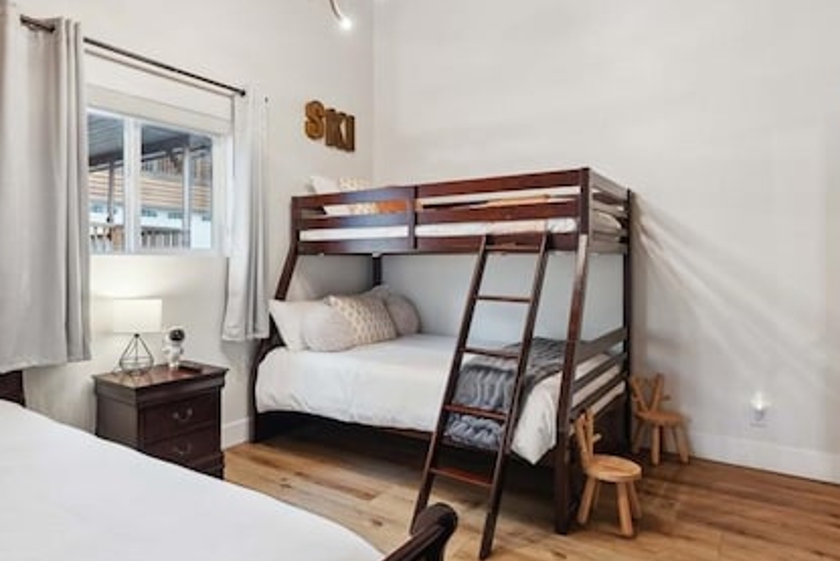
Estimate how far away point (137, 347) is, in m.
2.963
